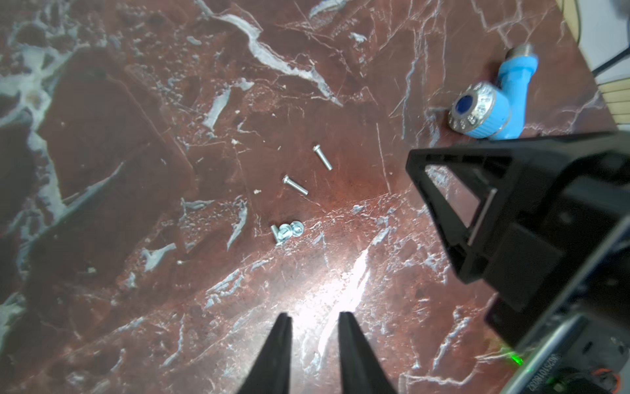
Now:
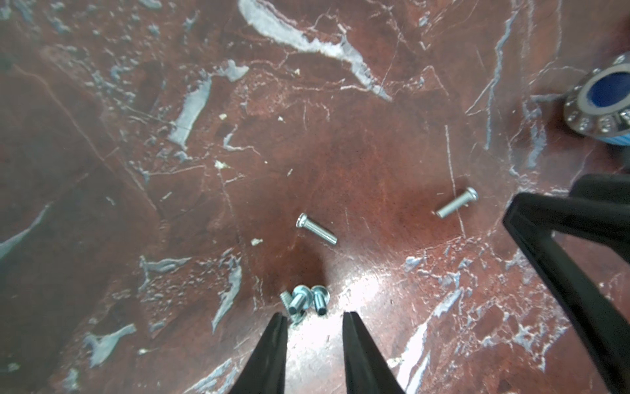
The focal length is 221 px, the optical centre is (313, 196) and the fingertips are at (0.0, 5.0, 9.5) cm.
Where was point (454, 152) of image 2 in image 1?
[382, 140]
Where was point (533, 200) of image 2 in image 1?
[416, 151]
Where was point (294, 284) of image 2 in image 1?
[281, 220]
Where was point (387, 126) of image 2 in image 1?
[340, 122]
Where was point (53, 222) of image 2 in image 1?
[126, 174]
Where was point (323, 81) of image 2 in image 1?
[300, 93]
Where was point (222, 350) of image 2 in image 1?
[233, 263]
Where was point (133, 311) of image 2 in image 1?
[174, 234]
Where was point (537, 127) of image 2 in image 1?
[433, 126]
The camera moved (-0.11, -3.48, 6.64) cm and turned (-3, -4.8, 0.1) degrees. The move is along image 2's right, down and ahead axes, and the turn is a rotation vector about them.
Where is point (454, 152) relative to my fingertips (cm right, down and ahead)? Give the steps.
In image 1: (382, 140)
Lens distortion: small
With the camera's turn undone = (382, 140) rotated by (3, 4.8, -0.1) degrees = (404, 125)
Disparity in x = 404 − 454 = -50 px
Pixels from centre = 404 − 313 = 91 px
Depth = (focal length × move right − pixels from centre × move ahead) ÷ disparity = (221 × (-0.11) − 91 × 6.64) ÷ (-50) = (-24.31 − 604.24) ÷ (-50) = -628.55 ÷ (-50) = 12.6 cm
Right of the camera = (x − centre x) × depth ÷ focal length = (454 − 313) × 12.6 ÷ 221 = 8.0 cm
Down from the camera = (y − centre y) × depth ÷ focal length = (152 − 196) × 12.6 ÷ 221 = -2.5 cm
From the fingertips = (right, down, depth) − fingertips = (8.0, -2.5, 12.6) − (0.0, 5.0, 9.5) = (8.0, -7.5, 3.1) cm
Would the fingertips close on that exact spot? no
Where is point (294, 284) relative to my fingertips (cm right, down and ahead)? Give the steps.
In image 1: (281, 220)
Lens distortion: small
With the camera's turn undone = (281, 220) rotated by (3, 4.8, -0.1) degrees = (300, 208)
Disparity in y = 208 − 284 = -76 px
Pixels from centre = 208 − 196 = 12 px
Depth = (focal length × move down − pixels from centre × move ahead) ÷ disparity = (221 × (-3.48) − 12 × 6.64) ÷ (-76) = (-769.08 − 79.68) ÷ (-76) = -848.76 ÷ (-76) = 11.2 cm
Right of the camera ≈ -1.0 cm
Down from the camera ≈ 4.2 cm
From the fingertips = (right, down, depth) − fingertips = (-1.0, 4.2, 11.2) − (0.0, 5.0, 9.5) = (-1.0, -0.8, 1.7) cm
Would the fingertips close on that exact spot? no
